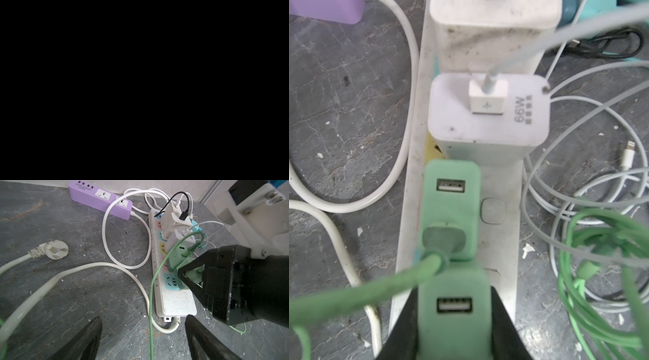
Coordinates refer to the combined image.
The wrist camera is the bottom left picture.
Compare the depth of the white power strip seen at [173, 303] and the purple strip seen at [100, 198]; which is closer to the camera?
the white power strip
Tell me how far into the scene the loose white plug seen at [54, 252] sits, measured from the camera.
approximately 17.3 centimetres
Distance, the loose white plug seen at [54, 252] to the white power strip seen at [173, 303]?
approximately 22.8 centimetres
